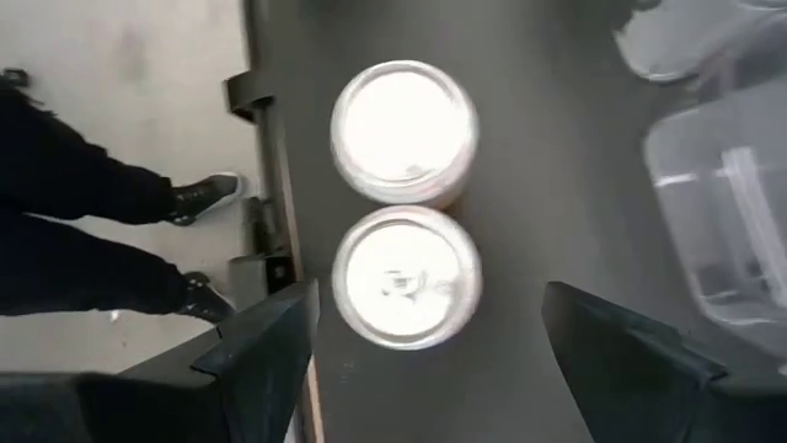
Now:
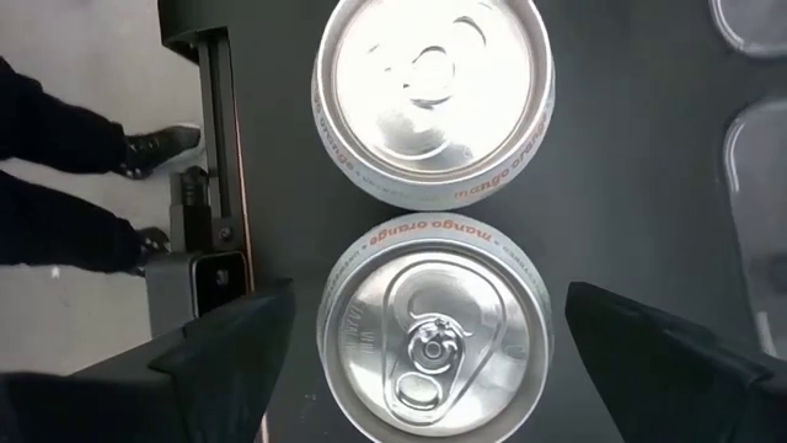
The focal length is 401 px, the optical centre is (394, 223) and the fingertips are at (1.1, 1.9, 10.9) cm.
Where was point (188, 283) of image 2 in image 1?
[260, 273]
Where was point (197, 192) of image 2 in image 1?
[258, 214]
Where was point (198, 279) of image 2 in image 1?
[267, 270]
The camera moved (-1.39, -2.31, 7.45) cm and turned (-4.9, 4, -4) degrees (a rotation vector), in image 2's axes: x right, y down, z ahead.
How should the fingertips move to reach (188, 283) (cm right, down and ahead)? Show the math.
Same point in image 1: (260, 273)
Lens distortion: small
With the camera's turn undone = (260, 273) rotated by (4.9, -4, 4) degrees = (227, 229)
Disparity in y = 229 - 283 = -54 px
Pixels from centre = 229 - 223 = 6 px
Depth = (focal length · move down - pixels from centre · move ahead) / disparity = (401 · (-2.31) - 6 · 7.45) / (-54) = (-926.31 - 44.7) / (-54) = -971.01 / (-54) = 18.0 cm
Right of the camera = (x - centre x) · depth / focal length = (188 - 394) · 18.0 / 401 = -9.2 cm
Down from the camera = (y - centre y) · depth / focal length = (283 - 223) · 18.0 / 401 = 2.7 cm
Offset = (right, down, depth) - fingertips = (-9.2, 2.7, 18.0) - (1.1, 1.9, 10.9) = (-10.3, 0.8, 7.1) cm
Between the fingers? no
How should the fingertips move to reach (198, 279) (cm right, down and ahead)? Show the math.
Same point in image 1: (267, 270)
Lens distortion: small
With the camera's turn undone = (267, 270) rotated by (4.9, -4, 4) degrees = (234, 226)
Disparity in y = 226 - 279 = -53 px
Pixels from centre = 226 - 223 = 3 px
Depth = (focal length · move down - pixels from centre · move ahead) / disparity = (401 · (-2.31) - 3 · 7.45) / (-53) = (-926.31 - 22.35) / (-53) = -948.66 / (-53) = 17.9 cm
Right of the camera = (x - centre x) · depth / focal length = (198 - 394) · 17.9 / 401 = -8.7 cm
Down from the camera = (y - centre y) · depth / focal length = (279 - 223) · 17.9 / 401 = 2.5 cm
Offset = (right, down, depth) - fingertips = (-8.7, 2.5, 17.9) - (1.1, 1.9, 10.9) = (-9.8, 0.6, 7.0) cm
Between the fingers? no
